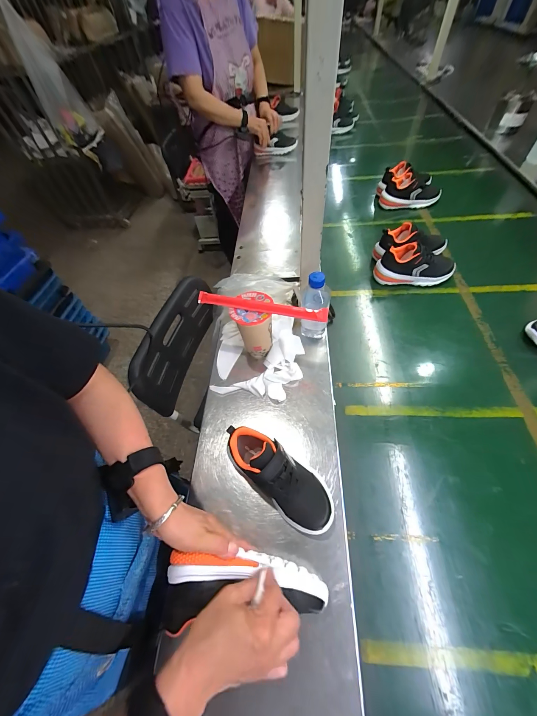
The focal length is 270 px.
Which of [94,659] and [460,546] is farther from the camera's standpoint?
[460,546]

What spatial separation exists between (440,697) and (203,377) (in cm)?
124.0

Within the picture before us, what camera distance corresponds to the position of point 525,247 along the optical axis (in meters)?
0.85

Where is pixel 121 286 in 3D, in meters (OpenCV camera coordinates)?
(-1.057, -0.515, 1.932)

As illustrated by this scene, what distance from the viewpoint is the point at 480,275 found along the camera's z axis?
0.95m

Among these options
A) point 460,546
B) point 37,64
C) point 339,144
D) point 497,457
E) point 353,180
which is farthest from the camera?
point 37,64

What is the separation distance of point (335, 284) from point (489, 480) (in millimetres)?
598

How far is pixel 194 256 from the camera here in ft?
6.26

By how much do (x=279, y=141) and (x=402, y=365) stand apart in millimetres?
1093

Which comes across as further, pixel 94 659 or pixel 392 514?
pixel 392 514

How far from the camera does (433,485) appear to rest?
46.8 cm

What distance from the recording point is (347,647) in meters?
0.35

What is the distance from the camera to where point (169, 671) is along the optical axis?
23.0 centimetres

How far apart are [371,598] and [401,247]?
2.442 feet

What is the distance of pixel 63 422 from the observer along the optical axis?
0.25 meters

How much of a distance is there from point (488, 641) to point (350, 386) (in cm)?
40.8

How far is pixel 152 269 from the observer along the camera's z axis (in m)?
1.95

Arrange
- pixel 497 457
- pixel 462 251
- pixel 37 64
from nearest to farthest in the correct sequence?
pixel 497 457, pixel 462 251, pixel 37 64

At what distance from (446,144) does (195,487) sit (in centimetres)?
159.2

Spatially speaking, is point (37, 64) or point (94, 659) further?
point (37, 64)

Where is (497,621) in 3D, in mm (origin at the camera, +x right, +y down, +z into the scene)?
(316, 364, 370)

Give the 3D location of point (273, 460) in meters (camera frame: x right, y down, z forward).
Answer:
(0.007, 0.155, 0.403)

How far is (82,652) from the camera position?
0.957ft
